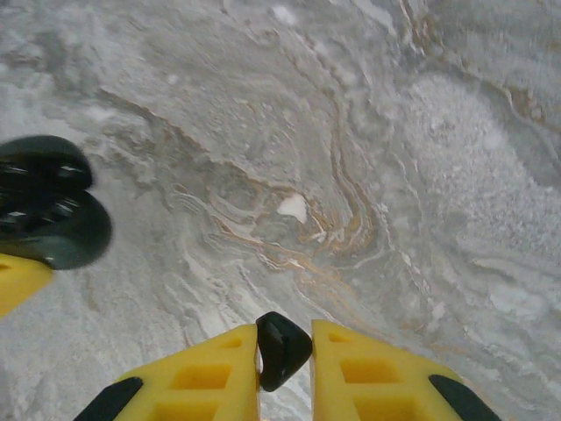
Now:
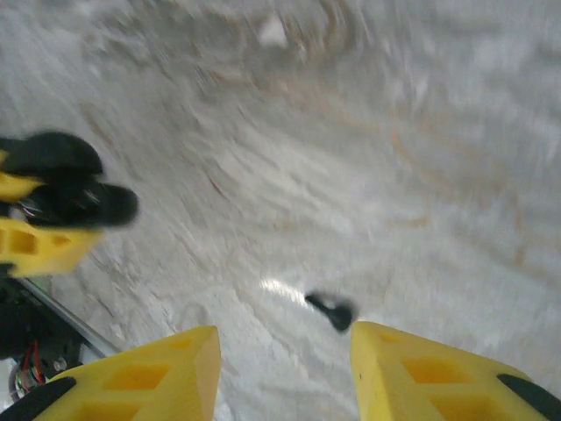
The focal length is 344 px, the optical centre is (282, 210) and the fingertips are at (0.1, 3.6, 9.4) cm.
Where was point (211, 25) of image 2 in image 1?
[230, 177]
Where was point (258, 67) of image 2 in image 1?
[270, 232]
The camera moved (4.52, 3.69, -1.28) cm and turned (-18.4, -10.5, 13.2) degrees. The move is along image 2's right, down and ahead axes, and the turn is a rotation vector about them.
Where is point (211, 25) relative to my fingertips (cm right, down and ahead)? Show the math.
Match in image 1: (230, 177)
Lens distortion: small
Corrected for the turn = (230, 177) rotated by (18.4, 10.5, -13.2) degrees = (272, 66)
Parallax in x = 272 - 211 = 61 px
Pixels from centre = 272 - 282 = -10 px
Depth = (focal length * move right - pixels from centre * move ahead) / parallax = (344 * 4.52 - (-10) * (-1.28)) / 61 = (1554.88 - 12.8) / 61 = 1542.08 / 61 = 25.3 cm
Right of the camera = (x - centre x) * depth / focal length = (211 - 282) * 25.3 / 344 = -5.2 cm
Down from the camera = (y - centre y) * depth / focal length = (25 - 210) * 25.3 / 344 = -13.6 cm
From the fingertips = (right, down, depth) - fingertips = (-5.2, -13.6, 25.3) - (0.1, 3.6, 9.4) = (-5.3, -17.2, 15.9) cm
Between the fingers? no
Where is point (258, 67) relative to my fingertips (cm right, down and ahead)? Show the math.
Match in image 1: (270, 232)
Lens distortion: small
Corrected for the turn = (270, 232) rotated by (18.4, 10.5, -13.2) degrees = (326, 115)
Parallax in x = 326 - 258 = 68 px
Pixels from centre = 326 - 282 = 44 px
Depth = (focal length * move right - pixels from centre * move ahead) / parallax = (344 * 4.52 - 44 * (-1.28)) / 68 = (1554.88 - (-56.32)) / 68 = 1611.2 / 68 = 23.7 cm
Right of the camera = (x - centre x) * depth / focal length = (258 - 282) * 23.7 / 344 = -1.7 cm
Down from the camera = (y - centre y) * depth / focal length = (67 - 210) * 23.7 / 344 = -9.9 cm
From the fingertips = (right, down, depth) - fingertips = (-1.7, -9.9, 23.7) - (0.1, 3.6, 9.4) = (-1.8, -13.5, 14.3) cm
Between the fingers? no
